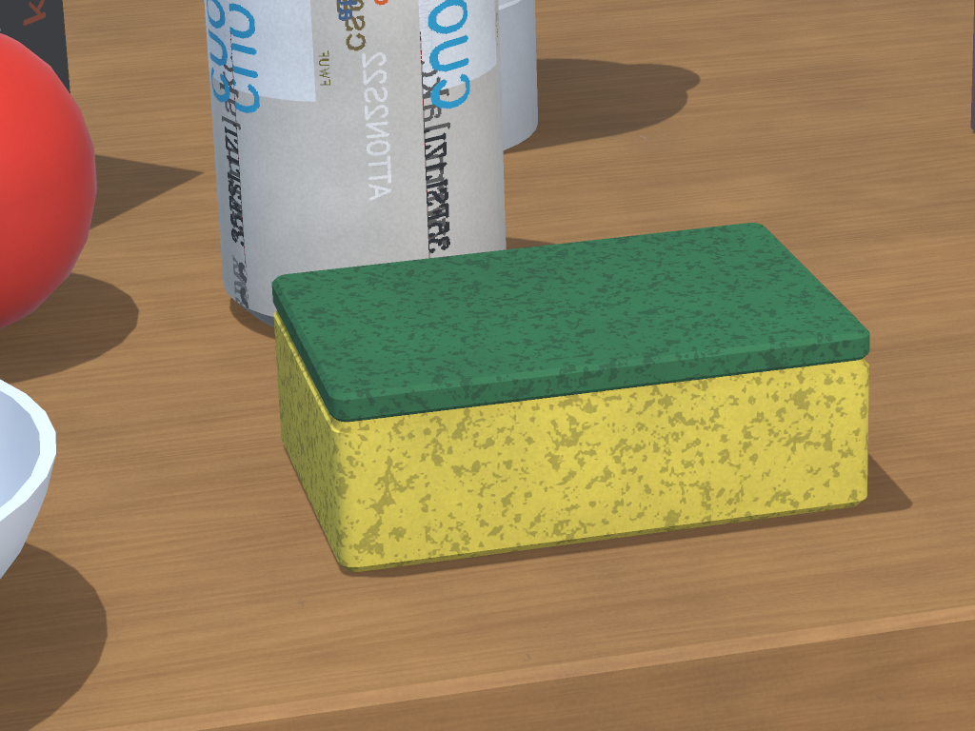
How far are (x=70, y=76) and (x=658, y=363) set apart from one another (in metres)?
0.376

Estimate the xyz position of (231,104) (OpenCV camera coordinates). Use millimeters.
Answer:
(-59, -60, 717)

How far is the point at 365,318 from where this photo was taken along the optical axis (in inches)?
24.99

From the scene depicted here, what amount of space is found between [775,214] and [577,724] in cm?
25.5

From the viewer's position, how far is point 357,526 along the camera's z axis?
60.7cm

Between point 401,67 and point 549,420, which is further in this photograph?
point 401,67

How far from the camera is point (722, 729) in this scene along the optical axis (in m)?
0.586

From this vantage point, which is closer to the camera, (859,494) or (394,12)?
(859,494)

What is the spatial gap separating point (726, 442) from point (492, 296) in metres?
0.060

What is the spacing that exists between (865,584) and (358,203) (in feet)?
0.557

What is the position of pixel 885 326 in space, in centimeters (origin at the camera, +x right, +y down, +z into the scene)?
(9.3, -0.9, 72.7)

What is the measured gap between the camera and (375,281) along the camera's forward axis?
2.149 feet

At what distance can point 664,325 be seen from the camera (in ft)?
2.053

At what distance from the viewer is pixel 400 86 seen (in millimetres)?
703

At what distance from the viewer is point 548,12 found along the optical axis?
989 mm

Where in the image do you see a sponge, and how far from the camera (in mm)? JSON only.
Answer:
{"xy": [568, 394], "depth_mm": 609}

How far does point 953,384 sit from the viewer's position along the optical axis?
69.3cm

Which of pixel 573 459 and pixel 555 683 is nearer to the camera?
pixel 555 683
